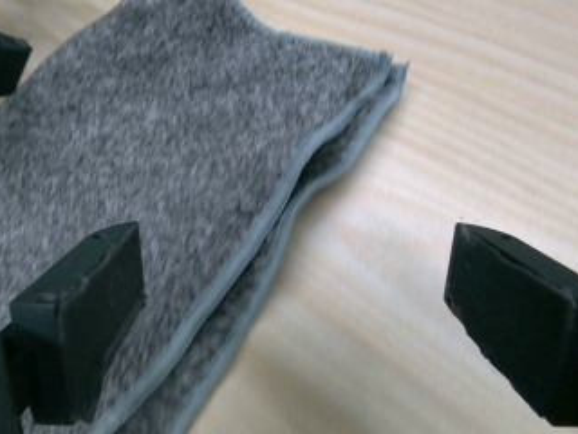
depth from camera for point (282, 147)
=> About 16.1 centimetres.
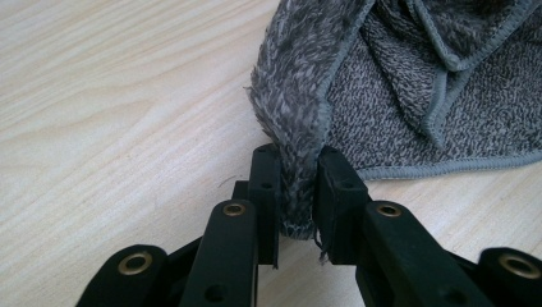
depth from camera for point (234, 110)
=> About 14.2 centimetres.
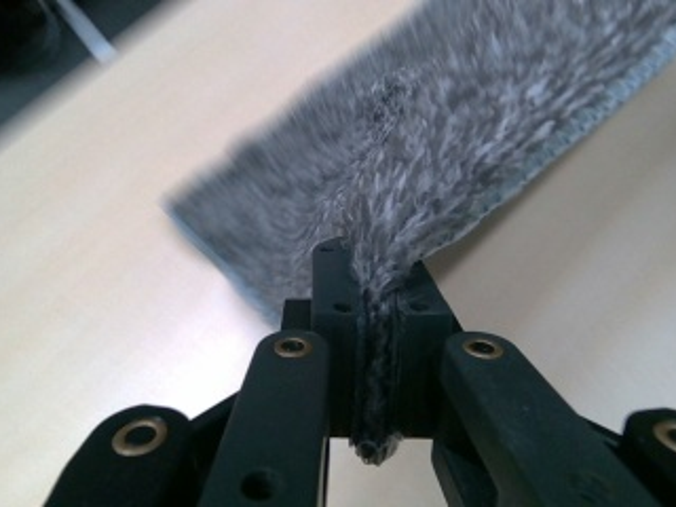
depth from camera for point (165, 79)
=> About 35.2 centimetres.
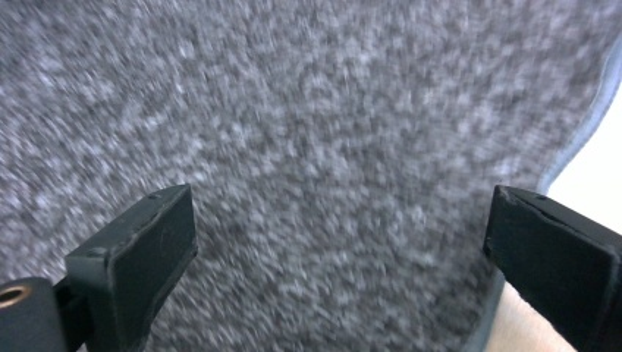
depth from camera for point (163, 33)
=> About 13.9 centimetres.
